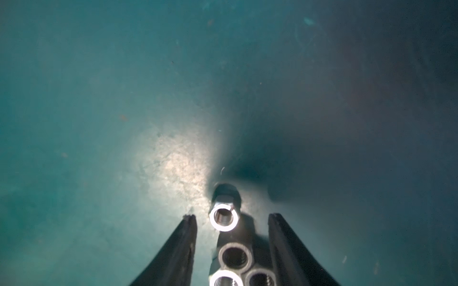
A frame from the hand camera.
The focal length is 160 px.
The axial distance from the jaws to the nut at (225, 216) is 1.4 centimetres.
